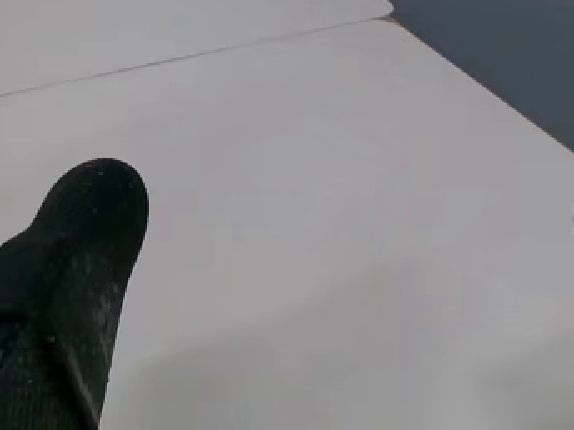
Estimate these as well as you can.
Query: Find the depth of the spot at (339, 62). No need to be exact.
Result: ~280 millimeters.
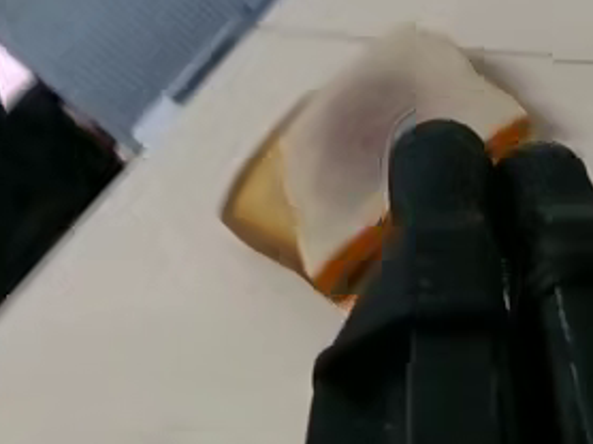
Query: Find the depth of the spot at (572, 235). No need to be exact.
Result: ~72 millimeters.
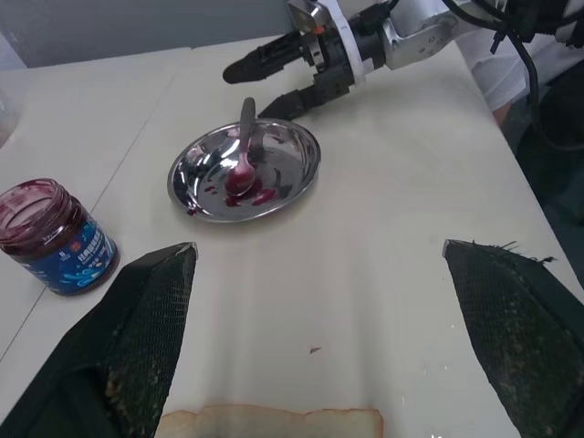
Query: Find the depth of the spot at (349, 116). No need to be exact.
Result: ~377 millimeters.
